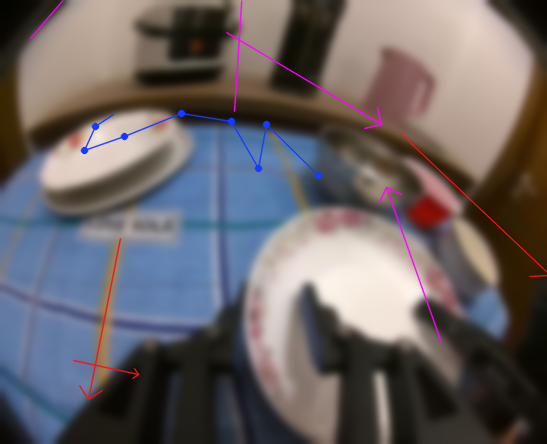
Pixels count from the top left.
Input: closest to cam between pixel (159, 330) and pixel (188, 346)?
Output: Pixel (188, 346).
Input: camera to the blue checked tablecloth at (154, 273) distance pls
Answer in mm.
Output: 120 mm.
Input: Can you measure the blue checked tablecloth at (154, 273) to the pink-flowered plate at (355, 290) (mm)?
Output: 141 mm.
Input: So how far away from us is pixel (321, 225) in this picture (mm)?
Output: 155 mm.
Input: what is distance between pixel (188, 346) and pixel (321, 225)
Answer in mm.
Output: 122 mm.
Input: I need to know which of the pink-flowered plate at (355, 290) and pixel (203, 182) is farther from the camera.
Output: Pixel (203, 182).
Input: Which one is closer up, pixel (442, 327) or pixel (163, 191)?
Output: Pixel (442, 327).
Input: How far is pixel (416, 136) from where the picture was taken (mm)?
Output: 498 mm.
